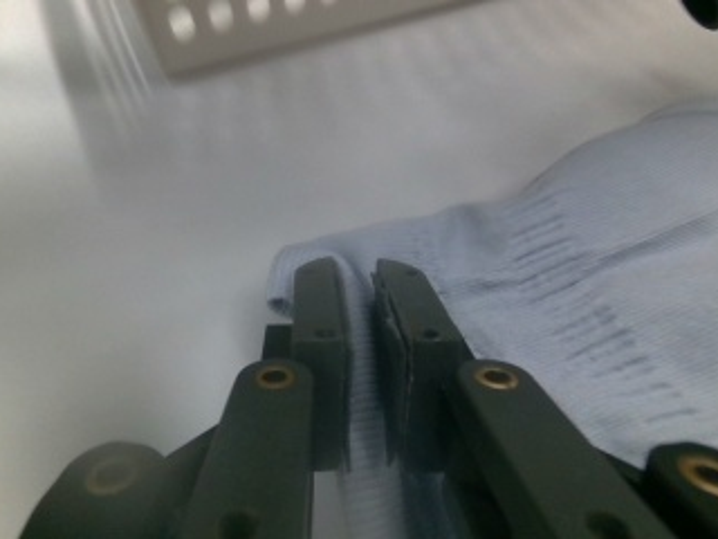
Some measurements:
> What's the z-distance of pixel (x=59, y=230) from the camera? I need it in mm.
About 150 millimeters.
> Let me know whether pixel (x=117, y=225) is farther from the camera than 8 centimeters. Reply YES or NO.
YES.
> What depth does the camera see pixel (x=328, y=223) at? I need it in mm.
156 millimeters, roughly.
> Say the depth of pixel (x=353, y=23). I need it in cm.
Depth: 21.0 centimeters.
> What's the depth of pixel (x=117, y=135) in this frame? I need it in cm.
Around 17.6 centimeters.
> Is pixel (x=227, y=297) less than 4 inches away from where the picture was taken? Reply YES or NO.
NO.
